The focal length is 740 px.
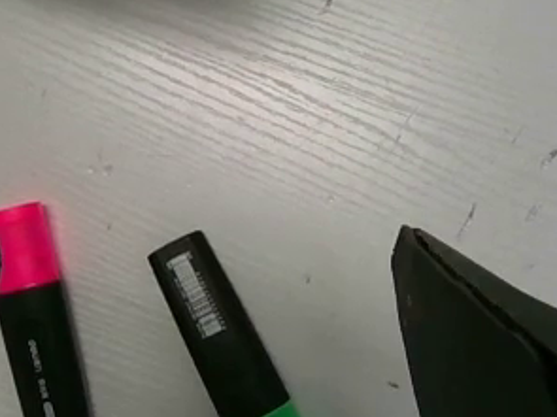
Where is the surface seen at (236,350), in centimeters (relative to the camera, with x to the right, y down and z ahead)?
(-1.6, 5.2, 27.8)

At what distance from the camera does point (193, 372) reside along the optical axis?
29.3 centimetres

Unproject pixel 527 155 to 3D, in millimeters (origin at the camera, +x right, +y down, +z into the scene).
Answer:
(95, -21, 289)

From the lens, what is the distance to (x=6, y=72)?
0.964ft

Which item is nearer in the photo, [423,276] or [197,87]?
[423,276]

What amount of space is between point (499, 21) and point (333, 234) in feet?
0.344

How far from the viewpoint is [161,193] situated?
0.293 m

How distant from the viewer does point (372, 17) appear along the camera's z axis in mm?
290

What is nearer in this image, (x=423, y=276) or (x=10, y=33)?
(x=423, y=276)

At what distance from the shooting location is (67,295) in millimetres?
294

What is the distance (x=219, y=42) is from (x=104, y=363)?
136 mm

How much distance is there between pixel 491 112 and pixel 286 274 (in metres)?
0.101

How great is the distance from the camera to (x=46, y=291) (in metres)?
0.282

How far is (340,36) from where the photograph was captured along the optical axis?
290 millimetres

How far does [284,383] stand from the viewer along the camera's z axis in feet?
0.959

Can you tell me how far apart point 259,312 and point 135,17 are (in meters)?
0.128
